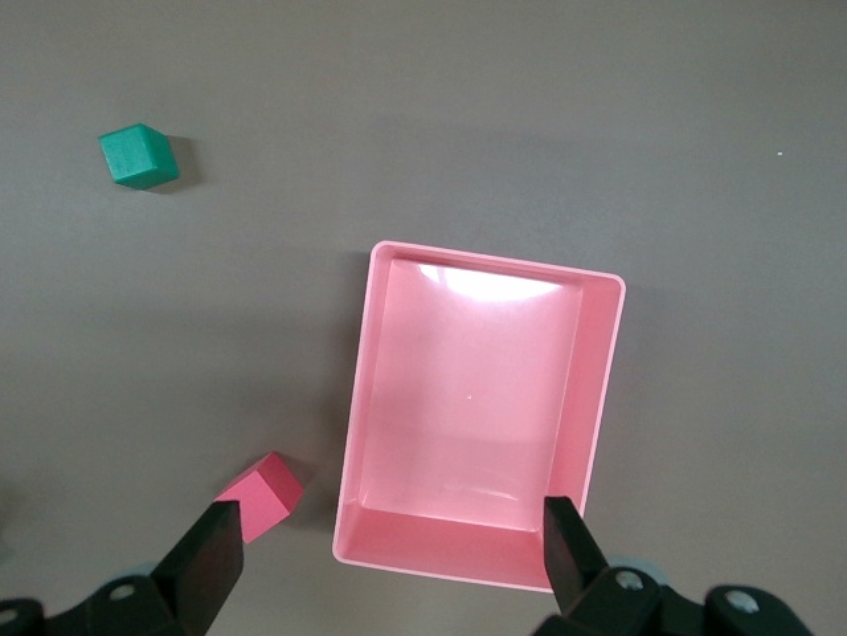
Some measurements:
the pink plastic rectangular bin at [486, 350] offset left or right: 8.2 cm right.
the pink plastic rectangular bin at [486, 350] camera range: 58.0 cm.
